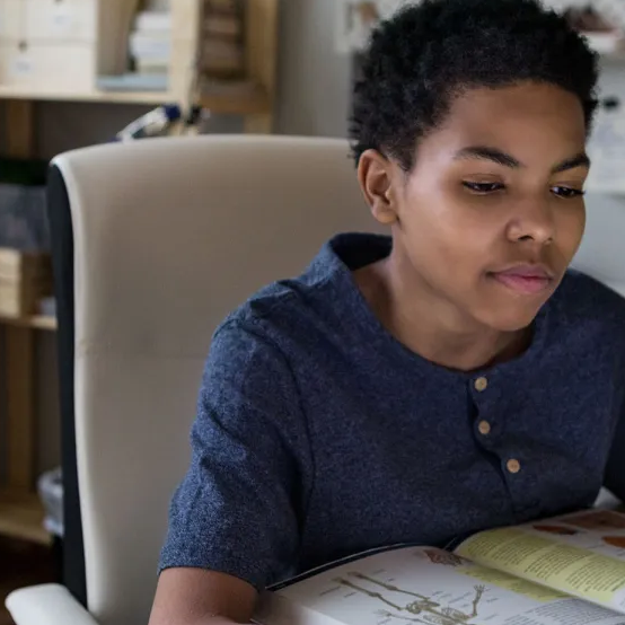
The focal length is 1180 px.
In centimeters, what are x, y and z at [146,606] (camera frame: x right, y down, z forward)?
(-16, 28, 112)

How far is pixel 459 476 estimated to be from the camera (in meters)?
1.02

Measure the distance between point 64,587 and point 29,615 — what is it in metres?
0.10

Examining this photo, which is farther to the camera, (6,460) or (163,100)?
(6,460)

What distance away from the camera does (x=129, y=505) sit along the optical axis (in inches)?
44.3

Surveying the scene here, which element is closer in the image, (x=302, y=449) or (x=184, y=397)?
(x=302, y=449)

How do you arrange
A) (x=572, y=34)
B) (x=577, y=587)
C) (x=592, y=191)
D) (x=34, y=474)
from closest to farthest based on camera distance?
(x=577, y=587) → (x=572, y=34) → (x=592, y=191) → (x=34, y=474)

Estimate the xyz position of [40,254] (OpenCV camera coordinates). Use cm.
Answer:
(-59, -13, 259)

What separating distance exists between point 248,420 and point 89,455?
0.25 m

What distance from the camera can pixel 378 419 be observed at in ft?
3.31

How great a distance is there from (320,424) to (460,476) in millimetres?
139

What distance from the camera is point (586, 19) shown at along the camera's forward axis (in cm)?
212

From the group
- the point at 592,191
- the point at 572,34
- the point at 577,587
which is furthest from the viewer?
the point at 592,191

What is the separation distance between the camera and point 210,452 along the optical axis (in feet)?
2.97

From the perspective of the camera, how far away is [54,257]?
44.7 inches

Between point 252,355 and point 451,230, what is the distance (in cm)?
19

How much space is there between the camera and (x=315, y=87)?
2.47 m

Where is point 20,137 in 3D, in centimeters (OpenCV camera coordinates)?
(-70, -42, 287)

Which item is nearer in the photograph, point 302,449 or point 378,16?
point 302,449

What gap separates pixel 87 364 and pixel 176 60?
1.28 m

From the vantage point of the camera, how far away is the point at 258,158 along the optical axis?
4.11ft

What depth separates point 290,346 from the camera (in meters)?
0.98

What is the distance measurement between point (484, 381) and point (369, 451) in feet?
0.42
